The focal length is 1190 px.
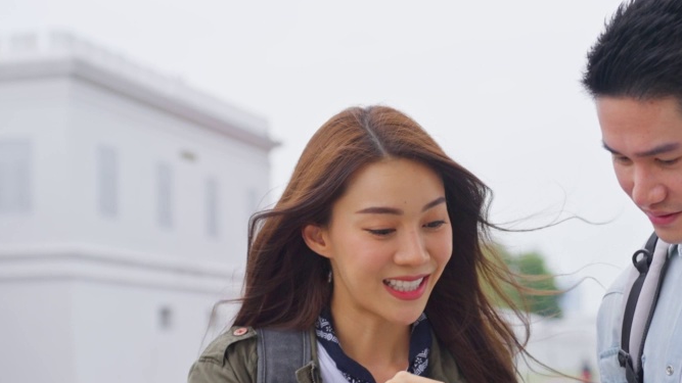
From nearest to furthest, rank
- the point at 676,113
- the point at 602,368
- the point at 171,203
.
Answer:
the point at 676,113, the point at 602,368, the point at 171,203

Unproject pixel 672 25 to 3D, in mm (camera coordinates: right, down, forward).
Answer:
(633, -318, 2270)

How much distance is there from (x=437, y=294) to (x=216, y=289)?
2959 cm

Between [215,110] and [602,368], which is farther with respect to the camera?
[215,110]

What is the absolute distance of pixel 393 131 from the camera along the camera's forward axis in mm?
2584

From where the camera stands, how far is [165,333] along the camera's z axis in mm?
28746

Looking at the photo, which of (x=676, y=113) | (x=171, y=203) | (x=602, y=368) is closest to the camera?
(x=676, y=113)

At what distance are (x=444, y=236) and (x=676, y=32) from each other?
2.14 feet

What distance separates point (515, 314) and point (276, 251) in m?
0.67

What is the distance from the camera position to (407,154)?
2568mm

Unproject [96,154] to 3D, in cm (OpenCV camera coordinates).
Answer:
(-518, -77, 2548)

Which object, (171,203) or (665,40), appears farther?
(171,203)

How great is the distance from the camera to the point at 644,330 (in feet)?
8.29

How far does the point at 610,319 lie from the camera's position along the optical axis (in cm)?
263

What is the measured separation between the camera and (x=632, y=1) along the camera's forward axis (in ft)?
7.78

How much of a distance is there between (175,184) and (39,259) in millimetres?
5393

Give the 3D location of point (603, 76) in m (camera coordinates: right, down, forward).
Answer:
(0.51, -0.23, 2.32)

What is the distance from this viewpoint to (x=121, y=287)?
2659 centimetres

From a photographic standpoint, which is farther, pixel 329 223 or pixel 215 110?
pixel 215 110

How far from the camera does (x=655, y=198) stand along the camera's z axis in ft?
7.36

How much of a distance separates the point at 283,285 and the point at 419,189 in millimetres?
405

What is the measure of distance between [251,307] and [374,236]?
1.17ft

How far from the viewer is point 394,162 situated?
8.38 feet
